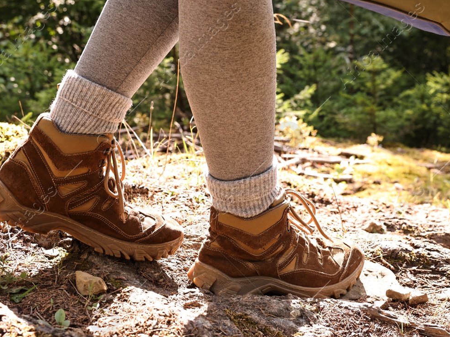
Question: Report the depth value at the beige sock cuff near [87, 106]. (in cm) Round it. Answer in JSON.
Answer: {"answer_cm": 90}

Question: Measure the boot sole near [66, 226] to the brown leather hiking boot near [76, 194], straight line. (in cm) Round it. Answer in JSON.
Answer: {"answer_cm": 5}

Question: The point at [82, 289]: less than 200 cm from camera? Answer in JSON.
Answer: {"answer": true}

